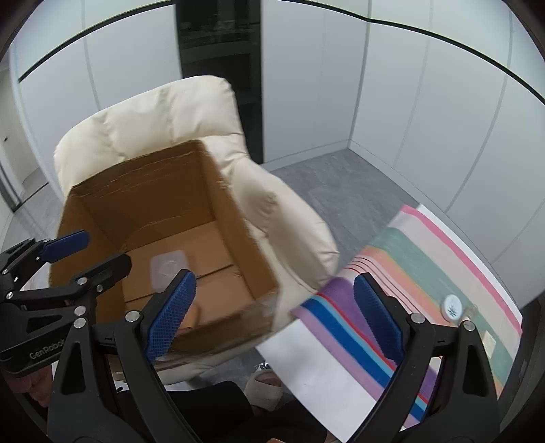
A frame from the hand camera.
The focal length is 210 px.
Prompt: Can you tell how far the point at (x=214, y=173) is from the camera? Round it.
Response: 0.29 m.

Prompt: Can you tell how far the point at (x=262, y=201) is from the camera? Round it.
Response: 0.42 m.

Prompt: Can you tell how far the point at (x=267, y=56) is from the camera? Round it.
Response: 0.78 m.

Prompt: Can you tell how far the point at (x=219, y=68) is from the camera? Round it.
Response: 0.73 m.

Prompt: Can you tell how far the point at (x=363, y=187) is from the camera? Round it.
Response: 1.22 m.

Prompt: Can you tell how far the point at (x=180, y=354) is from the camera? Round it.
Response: 0.20 m.

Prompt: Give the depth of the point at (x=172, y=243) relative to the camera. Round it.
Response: 0.44 m.

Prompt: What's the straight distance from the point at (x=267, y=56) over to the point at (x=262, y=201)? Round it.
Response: 0.80 m.

